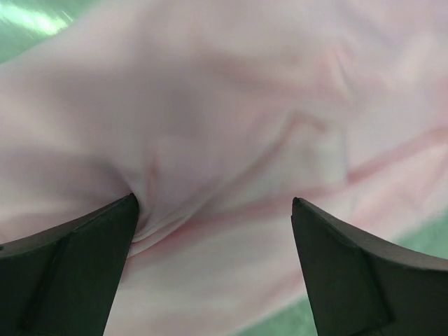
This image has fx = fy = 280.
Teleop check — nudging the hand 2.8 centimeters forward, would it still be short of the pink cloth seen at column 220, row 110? Yes.
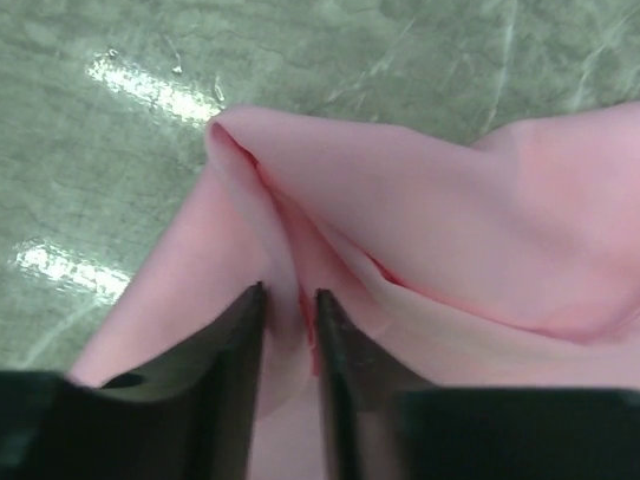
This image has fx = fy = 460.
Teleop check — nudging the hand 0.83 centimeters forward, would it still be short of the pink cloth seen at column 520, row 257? Yes.
